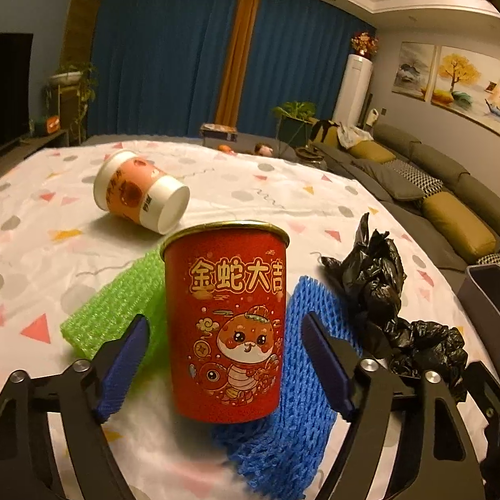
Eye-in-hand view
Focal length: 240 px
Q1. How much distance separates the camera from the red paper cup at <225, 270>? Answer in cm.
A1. 9.3 centimeters

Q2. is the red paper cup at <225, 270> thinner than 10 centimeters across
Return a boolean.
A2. true

